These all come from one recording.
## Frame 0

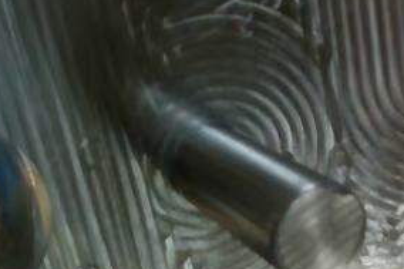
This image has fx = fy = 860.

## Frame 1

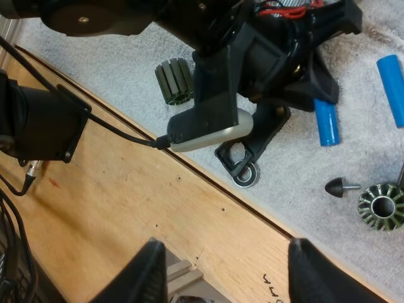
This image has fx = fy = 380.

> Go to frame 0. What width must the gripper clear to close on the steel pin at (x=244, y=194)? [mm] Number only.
16
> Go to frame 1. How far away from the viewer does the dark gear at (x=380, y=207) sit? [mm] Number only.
326
